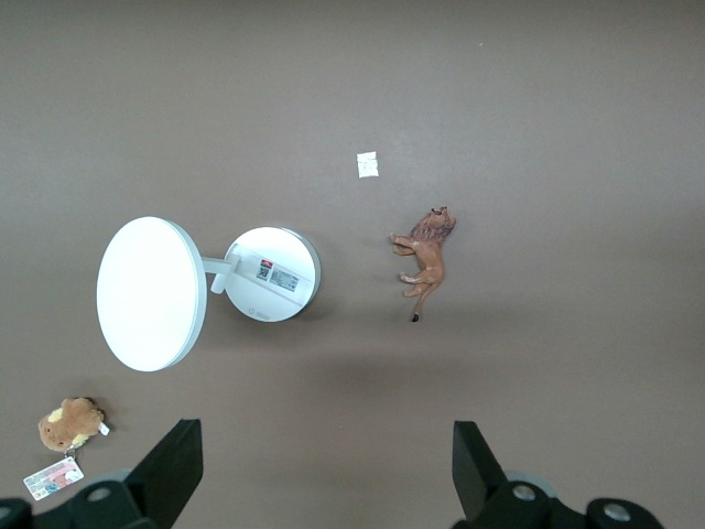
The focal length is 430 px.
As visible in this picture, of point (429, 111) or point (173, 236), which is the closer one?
point (173, 236)

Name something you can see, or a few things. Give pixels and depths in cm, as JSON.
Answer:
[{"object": "lion statue", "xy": [427, 262], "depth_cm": 52.0}, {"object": "white paper scrap", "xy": [368, 165], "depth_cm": 53.4}, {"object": "brown tagged plush", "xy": [73, 424], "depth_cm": 57.4}]

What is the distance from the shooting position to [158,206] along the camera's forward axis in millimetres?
564

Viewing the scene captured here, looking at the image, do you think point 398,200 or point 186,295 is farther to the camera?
point 398,200

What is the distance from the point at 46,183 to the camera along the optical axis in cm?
57.5

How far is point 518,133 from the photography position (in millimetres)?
513

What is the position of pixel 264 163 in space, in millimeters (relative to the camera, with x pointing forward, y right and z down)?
(545, -116, -135)

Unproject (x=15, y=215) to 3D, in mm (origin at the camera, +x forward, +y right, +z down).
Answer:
(584, -469, -74)

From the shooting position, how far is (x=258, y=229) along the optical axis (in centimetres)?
52.1

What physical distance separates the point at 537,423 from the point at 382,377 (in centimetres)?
20.7

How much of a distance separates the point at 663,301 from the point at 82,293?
0.76 meters

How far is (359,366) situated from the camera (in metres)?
0.56

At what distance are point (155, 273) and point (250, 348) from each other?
0.28 metres

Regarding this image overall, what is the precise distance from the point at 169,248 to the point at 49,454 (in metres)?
0.52

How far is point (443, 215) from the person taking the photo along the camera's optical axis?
1.671 feet

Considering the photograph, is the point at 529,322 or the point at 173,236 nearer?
the point at 173,236

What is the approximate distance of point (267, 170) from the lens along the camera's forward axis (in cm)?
54.6

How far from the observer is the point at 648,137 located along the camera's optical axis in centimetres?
50.0
